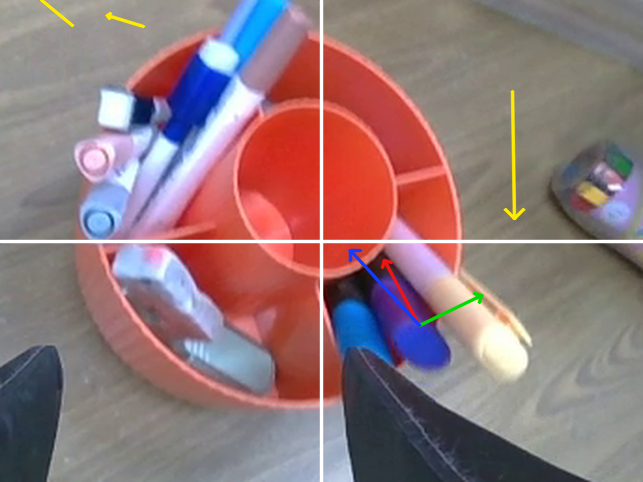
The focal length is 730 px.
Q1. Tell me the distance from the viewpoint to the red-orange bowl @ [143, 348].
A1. It's about 25.7 centimetres away.

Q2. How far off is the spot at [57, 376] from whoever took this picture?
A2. About 14.5 centimetres from the camera.

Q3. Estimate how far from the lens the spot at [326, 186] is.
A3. About 29.7 centimetres from the camera.

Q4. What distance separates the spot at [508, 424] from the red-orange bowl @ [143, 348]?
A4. Approximately 23.0 centimetres.

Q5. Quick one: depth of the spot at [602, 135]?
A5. Somewhere near 50.5 centimetres.

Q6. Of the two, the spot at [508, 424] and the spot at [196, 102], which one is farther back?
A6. I think the spot at [508, 424].

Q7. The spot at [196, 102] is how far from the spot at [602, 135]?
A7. About 33.0 centimetres, straight-line.

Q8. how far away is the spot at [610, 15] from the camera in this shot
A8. 49.7 centimetres.

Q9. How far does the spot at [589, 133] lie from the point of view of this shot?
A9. That's 50.0 centimetres.

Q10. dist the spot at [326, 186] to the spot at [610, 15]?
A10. Somewhere around 29.6 centimetres.

